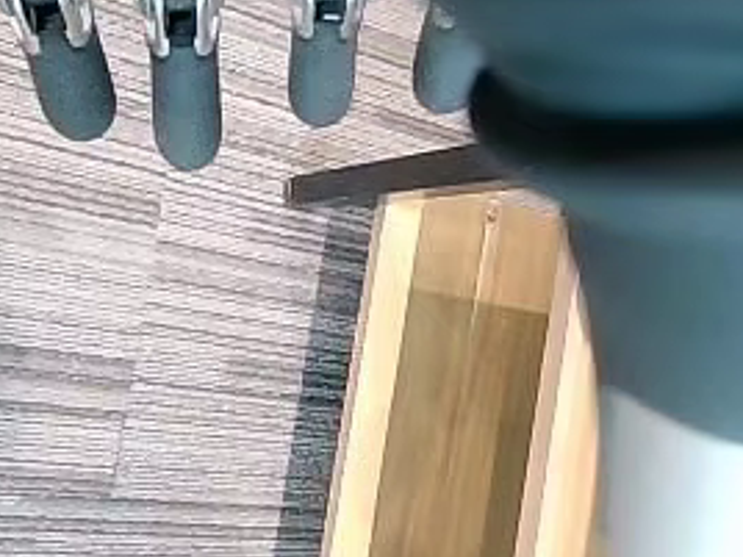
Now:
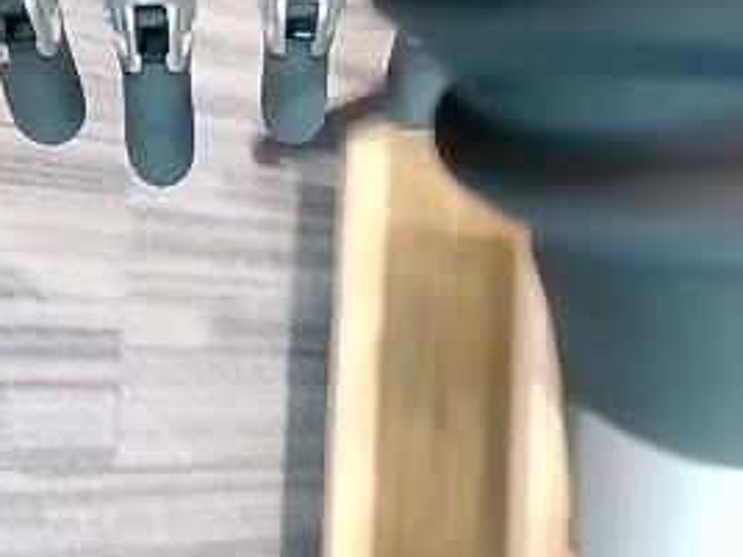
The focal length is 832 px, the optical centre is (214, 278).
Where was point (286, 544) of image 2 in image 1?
out of view
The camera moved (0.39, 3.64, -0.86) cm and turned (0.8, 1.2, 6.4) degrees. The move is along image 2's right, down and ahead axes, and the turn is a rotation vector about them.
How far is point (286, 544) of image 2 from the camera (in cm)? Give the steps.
Match in image 1: out of view, so can't triangulate
Depth by eye ≈ 64.5 cm
